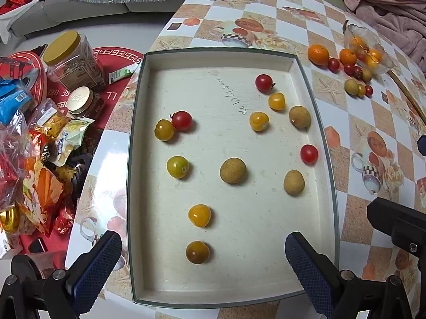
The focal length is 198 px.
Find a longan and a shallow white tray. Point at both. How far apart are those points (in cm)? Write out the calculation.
Longan: pixel (232, 171), depth ≈ 18.9 cm
Shallow white tray: pixel (232, 290), depth ≈ 18.3 cm
Offset across the image ≈ 12.6 cm
Depth offset = 18.9 − 18.3 = 0.6 cm
Total distance = √(offset across the image² + depth offset²) = √(12.6² + 0.6²) = 12.6 cm
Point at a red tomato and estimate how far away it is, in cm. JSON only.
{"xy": [264, 82], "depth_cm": 21.9}
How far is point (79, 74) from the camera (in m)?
0.374
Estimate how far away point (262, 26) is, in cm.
27.5
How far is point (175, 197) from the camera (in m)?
0.205
